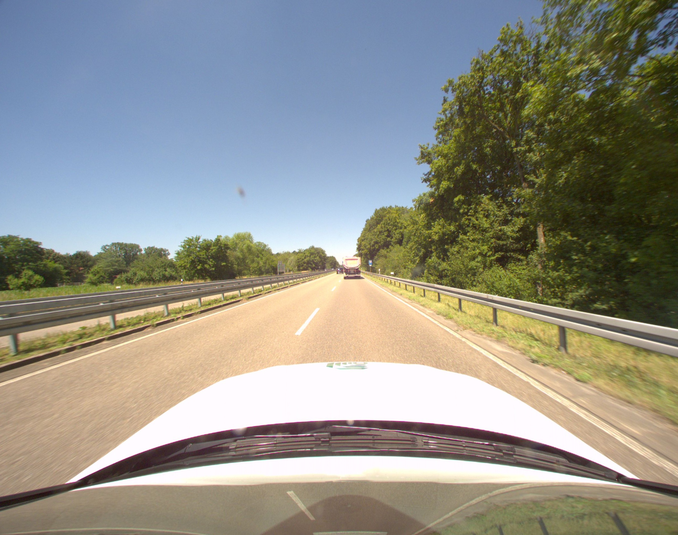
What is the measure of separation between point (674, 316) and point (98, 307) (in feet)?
40.5

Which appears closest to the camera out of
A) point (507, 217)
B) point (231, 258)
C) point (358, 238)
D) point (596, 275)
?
point (596, 275)

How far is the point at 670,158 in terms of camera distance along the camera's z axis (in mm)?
4927

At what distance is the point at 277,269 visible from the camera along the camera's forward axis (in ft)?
248

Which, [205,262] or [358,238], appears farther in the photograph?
[358,238]

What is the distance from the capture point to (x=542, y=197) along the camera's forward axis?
8309 mm

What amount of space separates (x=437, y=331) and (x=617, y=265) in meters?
4.75

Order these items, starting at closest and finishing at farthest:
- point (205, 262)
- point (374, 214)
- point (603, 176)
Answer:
point (603, 176), point (205, 262), point (374, 214)

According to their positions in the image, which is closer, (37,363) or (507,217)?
(37,363)

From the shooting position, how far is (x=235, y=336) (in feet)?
19.2

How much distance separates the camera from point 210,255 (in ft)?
141

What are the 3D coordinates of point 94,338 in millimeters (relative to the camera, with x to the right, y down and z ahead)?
(-5459, 1575, 5557)

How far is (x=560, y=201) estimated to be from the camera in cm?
724

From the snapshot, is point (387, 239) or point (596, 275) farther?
point (387, 239)

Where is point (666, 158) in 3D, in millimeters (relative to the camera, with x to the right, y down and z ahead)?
(6108, -2016, 4809)

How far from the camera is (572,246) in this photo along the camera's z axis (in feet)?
23.8

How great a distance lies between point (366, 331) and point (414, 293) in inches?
303

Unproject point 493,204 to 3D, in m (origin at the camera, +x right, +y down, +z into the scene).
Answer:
(7.82, -3.20, 13.27)

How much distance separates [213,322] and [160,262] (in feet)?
287

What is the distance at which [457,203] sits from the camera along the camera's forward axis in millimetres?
14237

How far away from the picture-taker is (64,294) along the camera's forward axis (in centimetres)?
2000

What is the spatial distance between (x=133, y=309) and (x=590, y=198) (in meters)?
13.6

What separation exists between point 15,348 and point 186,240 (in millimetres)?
41313
